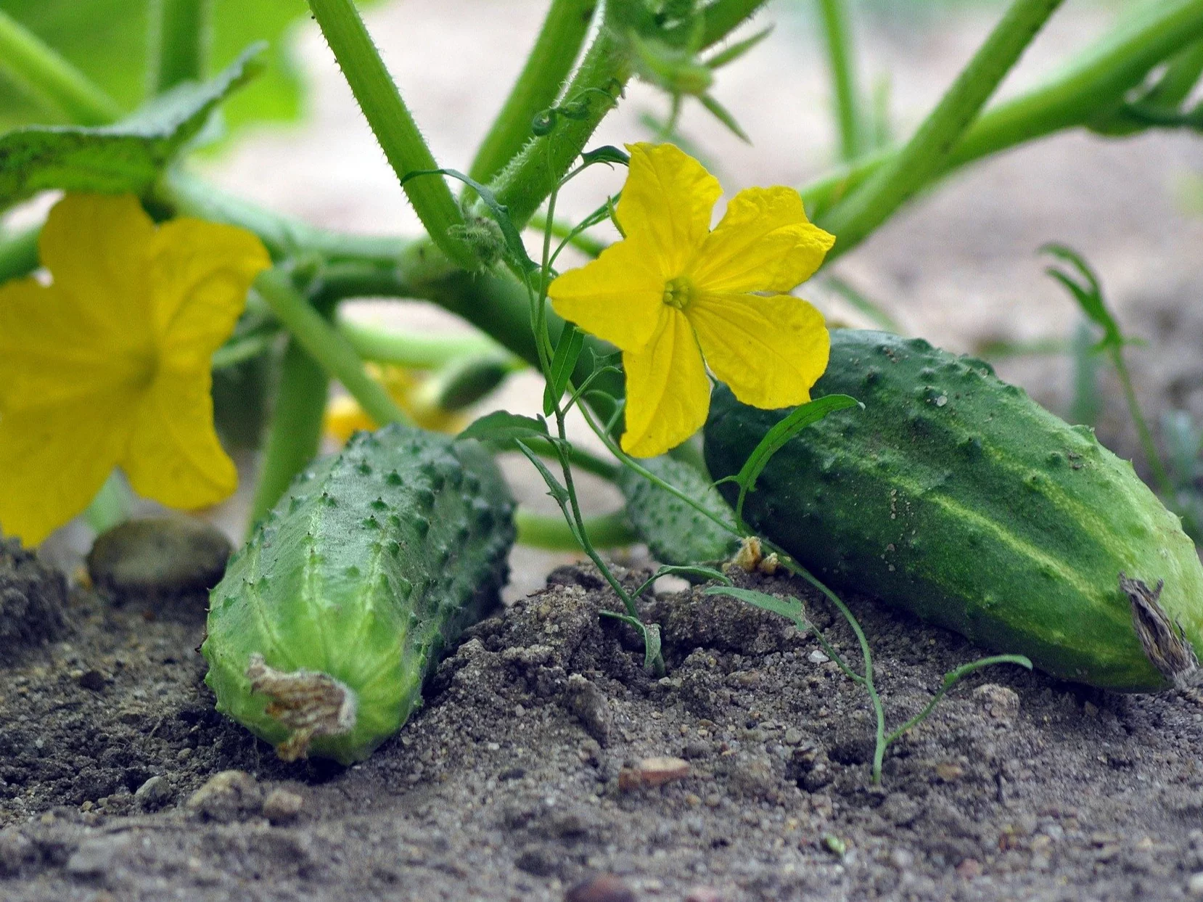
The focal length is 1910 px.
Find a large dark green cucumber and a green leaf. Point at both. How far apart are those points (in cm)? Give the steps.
Large dark green cucumber: at (358, 592), depth ≈ 27.3 cm
Green leaf: at (783, 438), depth ≈ 29.0 cm
Gap across the image ≈ 6.6 cm
Depth gap = 29.0 - 27.3 = 1.7 cm
Straight-line distance = √(gap across the image² + depth gap²) = √(6.6² + 1.7²) = 6.8 cm
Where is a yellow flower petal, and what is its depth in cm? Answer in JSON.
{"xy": [664, 390], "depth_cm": 28.5}
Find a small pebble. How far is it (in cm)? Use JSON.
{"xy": [159, 557], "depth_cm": 35.5}
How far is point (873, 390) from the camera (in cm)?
31.2
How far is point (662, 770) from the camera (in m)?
0.271
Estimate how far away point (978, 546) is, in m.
0.293
